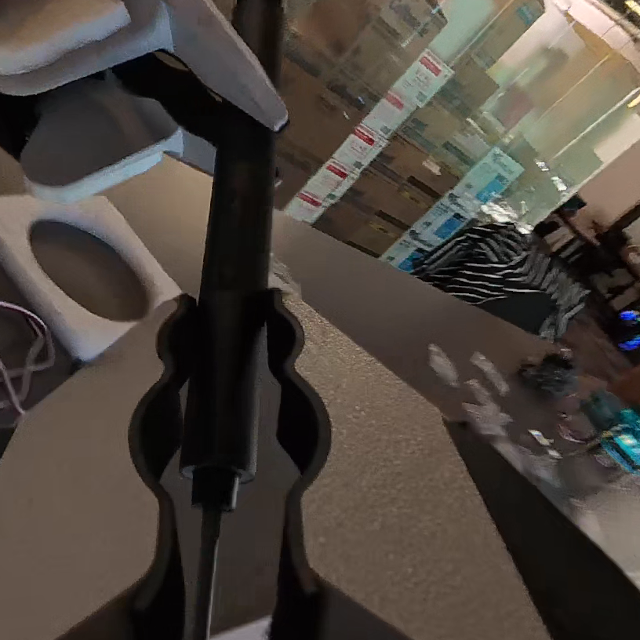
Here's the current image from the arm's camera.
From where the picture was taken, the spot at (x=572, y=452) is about 88.6 centimetres away.
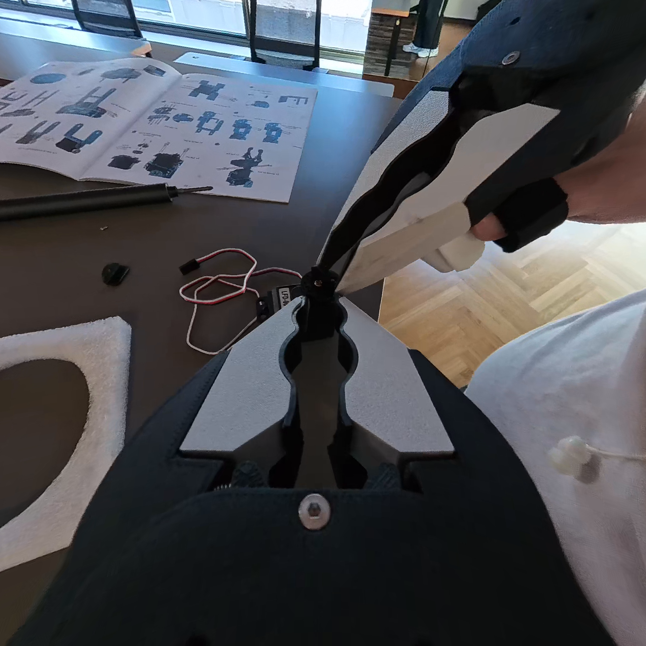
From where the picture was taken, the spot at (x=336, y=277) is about 14.9 centimetres away.
